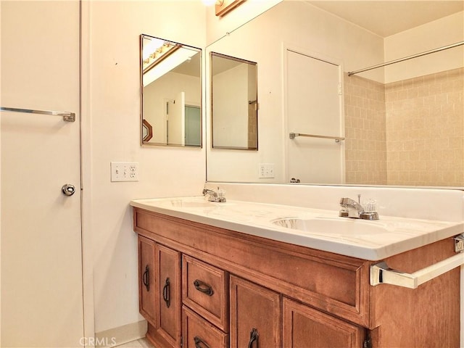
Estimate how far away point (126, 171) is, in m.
1.804
